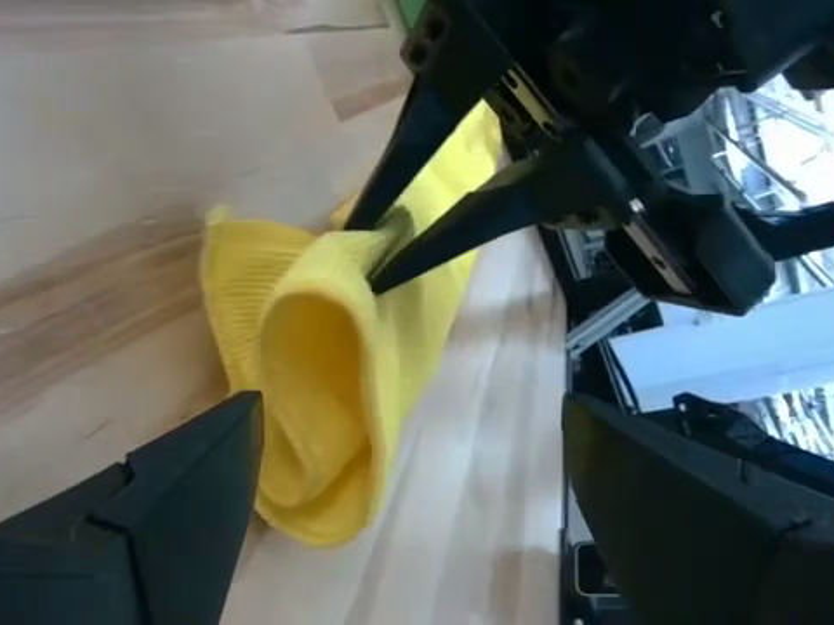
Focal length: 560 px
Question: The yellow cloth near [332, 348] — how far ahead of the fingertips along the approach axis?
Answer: ~32 millimetres

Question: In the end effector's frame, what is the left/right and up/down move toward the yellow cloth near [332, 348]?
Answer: 18 millimetres left, 1 millimetre up

